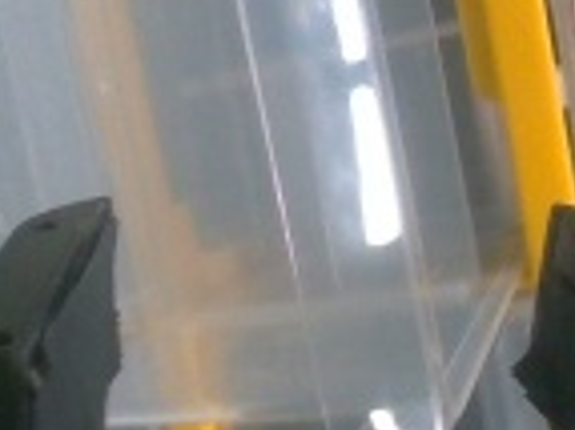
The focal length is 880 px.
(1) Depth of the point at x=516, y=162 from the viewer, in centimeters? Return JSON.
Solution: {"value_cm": 18.7}
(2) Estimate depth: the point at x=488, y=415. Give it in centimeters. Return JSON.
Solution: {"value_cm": 19.6}
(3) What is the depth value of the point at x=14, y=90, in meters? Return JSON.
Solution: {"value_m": 0.212}
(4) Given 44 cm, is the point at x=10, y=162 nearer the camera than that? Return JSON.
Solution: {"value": true}
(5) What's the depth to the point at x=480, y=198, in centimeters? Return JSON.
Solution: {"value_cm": 19.1}
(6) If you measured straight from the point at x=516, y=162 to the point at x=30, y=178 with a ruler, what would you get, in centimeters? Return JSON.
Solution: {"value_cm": 11.5}
